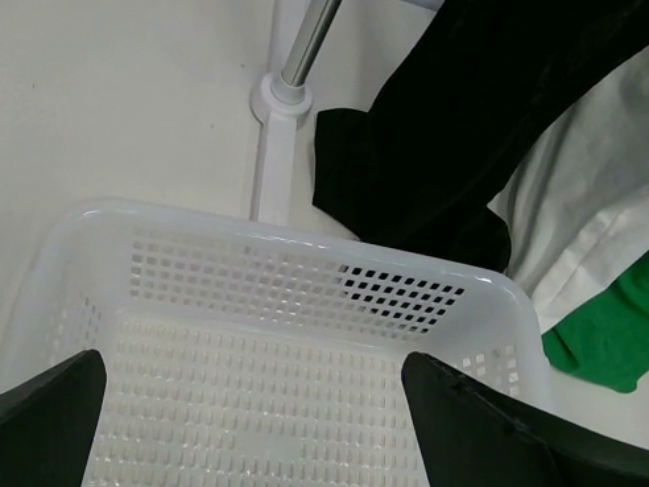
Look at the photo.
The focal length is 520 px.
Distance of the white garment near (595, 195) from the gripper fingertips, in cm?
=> Close to 39.0 cm.
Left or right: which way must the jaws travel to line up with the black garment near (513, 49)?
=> It's right for the black garment near (513, 49).
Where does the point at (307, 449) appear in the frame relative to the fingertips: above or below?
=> The point at (307, 449) appears below the fingertips in the frame.
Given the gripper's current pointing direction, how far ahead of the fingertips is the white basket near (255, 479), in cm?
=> Around 6.5 cm to go.
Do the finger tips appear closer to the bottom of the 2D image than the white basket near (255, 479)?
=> No.
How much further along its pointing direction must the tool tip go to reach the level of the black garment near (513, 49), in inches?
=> 11.3 in forward.
